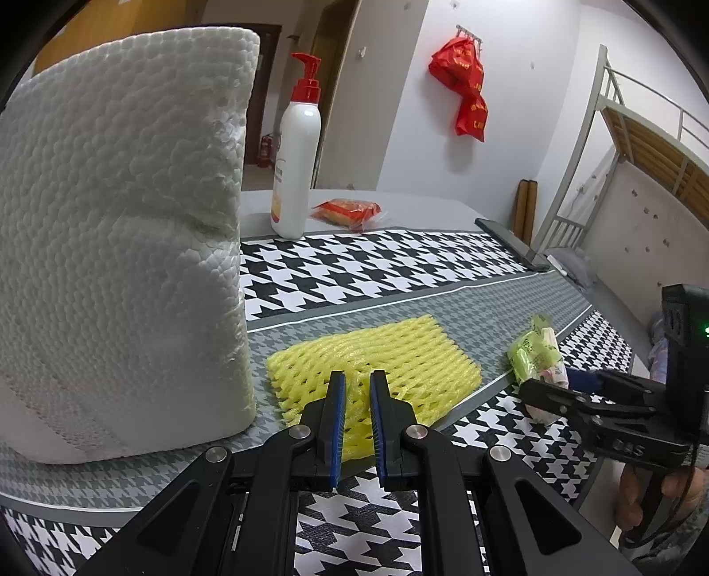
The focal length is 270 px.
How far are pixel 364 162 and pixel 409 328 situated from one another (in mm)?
1446

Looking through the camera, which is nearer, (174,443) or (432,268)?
(174,443)

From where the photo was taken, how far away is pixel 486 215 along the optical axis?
6.048ft

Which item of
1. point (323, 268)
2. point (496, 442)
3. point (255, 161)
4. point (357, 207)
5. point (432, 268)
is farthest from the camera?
point (255, 161)

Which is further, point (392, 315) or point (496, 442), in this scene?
point (392, 315)

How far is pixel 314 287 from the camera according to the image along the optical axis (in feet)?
0.761

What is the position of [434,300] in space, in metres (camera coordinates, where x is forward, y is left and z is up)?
(0.257, -0.075, 0.008)

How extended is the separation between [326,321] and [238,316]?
12.7cm

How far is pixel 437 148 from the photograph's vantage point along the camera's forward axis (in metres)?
1.270

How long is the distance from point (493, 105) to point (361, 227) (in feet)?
5.393

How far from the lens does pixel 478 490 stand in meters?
0.061

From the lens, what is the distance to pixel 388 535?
10.1 centimetres

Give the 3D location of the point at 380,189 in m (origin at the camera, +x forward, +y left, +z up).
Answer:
(1.334, -0.125, 0.624)

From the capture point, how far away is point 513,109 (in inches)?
48.38

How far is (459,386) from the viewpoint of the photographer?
14.1cm

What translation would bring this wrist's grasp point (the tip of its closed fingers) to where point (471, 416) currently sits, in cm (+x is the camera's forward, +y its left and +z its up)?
(3.4, -7.9, -3.9)

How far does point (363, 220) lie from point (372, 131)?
4.109 ft

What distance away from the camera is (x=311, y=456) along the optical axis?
72 millimetres

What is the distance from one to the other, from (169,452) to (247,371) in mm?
76

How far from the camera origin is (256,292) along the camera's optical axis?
0.213m

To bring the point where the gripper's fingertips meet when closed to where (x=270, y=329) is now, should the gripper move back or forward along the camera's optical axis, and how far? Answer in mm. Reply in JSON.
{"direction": "forward", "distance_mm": 56}

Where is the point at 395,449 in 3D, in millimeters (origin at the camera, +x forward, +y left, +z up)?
(73, -12, -42)

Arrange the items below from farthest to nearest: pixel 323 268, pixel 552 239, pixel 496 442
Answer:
pixel 552 239 > pixel 323 268 > pixel 496 442

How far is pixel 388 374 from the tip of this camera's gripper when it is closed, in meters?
0.017

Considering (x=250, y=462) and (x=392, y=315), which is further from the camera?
(x=392, y=315)

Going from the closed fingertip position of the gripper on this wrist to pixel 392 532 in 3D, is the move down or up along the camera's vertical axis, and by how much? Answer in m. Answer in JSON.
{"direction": "down", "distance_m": 0.078}

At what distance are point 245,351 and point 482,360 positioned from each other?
187 mm
